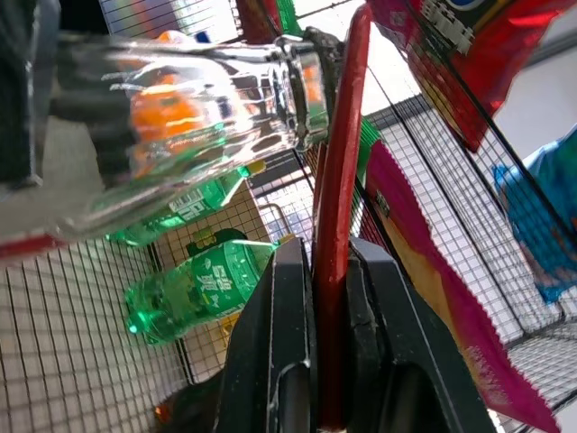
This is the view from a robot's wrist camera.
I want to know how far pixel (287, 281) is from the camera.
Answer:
72mm
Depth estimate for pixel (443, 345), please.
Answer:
62mm
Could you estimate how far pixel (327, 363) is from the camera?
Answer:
68mm
